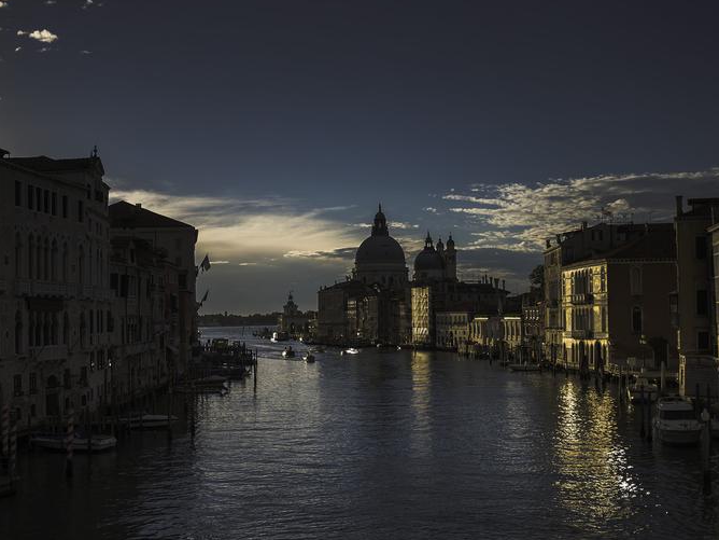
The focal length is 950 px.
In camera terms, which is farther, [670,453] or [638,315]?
[638,315]

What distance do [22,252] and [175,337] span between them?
35478 millimetres

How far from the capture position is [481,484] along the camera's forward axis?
92.3 feet

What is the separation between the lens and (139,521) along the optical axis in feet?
77.4

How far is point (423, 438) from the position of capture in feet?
129

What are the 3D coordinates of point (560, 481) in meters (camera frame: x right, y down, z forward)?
(6.07, 6.38, 28.41)

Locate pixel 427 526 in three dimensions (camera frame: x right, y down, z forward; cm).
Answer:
(165, 618, 2272)

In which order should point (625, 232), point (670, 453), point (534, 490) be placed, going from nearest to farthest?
point (534, 490), point (670, 453), point (625, 232)

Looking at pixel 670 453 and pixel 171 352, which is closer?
pixel 670 453

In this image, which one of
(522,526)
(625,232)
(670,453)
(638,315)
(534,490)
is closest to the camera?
(522,526)

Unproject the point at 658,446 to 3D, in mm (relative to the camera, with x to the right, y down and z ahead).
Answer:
(11081, 6549, 34780)

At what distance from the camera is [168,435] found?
122 feet

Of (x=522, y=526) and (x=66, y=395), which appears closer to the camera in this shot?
(x=522, y=526)

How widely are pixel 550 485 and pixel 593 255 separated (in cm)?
4598

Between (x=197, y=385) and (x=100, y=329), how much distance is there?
23356 mm

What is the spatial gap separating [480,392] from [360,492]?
122 ft

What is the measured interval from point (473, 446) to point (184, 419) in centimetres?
1668

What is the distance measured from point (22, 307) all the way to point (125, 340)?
15154 millimetres

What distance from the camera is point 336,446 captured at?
36.7m

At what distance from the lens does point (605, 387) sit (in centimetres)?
6183

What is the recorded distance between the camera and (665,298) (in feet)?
214

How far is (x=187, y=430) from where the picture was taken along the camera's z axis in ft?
138

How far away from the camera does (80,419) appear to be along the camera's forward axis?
131 feet
